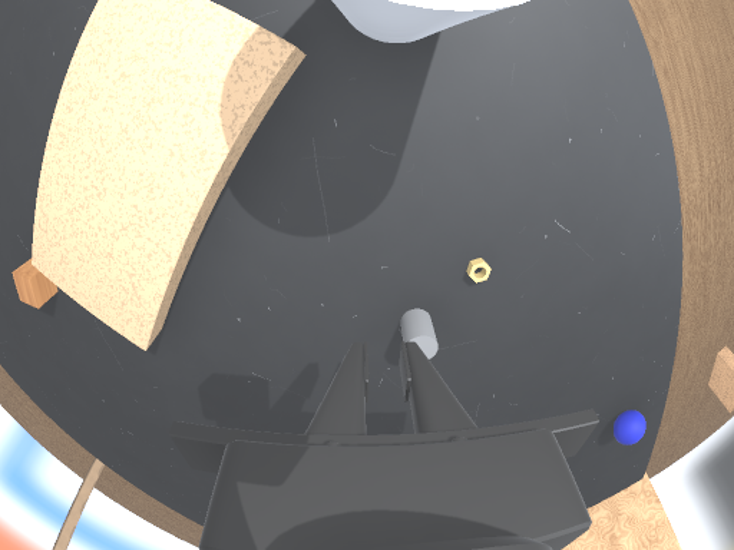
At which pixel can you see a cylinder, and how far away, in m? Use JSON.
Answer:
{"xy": [419, 331], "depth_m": 0.200}

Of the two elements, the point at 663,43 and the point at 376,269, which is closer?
the point at 376,269

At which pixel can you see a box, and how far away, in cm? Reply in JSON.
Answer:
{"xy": [148, 149], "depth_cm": 14.0}

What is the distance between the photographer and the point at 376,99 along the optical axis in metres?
0.160

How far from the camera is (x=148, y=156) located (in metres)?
0.142

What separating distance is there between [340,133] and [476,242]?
0.338 ft

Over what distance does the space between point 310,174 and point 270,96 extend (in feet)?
0.161

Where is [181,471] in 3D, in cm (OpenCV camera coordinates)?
(-24.8, 26.4, 35.0)

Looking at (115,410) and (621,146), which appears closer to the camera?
(621,146)

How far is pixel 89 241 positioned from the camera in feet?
0.535

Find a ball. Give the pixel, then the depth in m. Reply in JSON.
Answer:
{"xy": [630, 427], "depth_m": 0.271}

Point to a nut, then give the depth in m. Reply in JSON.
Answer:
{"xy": [479, 275], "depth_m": 0.206}

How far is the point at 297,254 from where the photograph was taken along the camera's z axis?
0.202 metres

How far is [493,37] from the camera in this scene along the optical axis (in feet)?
0.462

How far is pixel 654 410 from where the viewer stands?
311mm

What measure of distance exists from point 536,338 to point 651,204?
139 mm

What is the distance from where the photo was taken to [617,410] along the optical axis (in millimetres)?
298

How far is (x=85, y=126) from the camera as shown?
13.0 centimetres

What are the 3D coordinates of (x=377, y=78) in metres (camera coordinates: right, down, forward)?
(0.006, -0.102, 0.154)

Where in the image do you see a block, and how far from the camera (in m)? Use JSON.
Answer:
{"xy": [33, 285], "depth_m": 0.181}

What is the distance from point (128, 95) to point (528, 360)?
1.066 feet

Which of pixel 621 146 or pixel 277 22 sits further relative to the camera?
pixel 621 146
